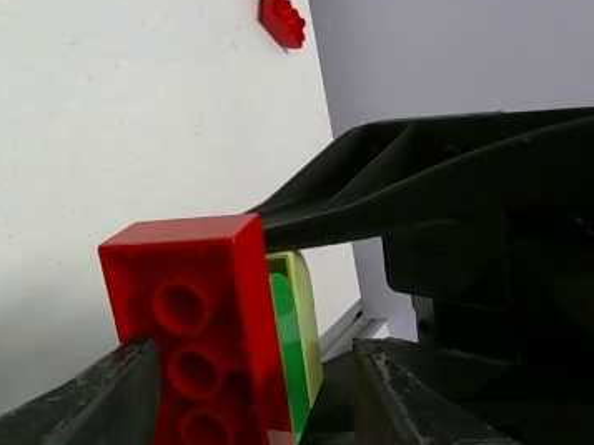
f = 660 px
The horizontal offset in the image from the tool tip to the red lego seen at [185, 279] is 14 mm left.
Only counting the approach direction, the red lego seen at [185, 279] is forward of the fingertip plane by 9 mm.
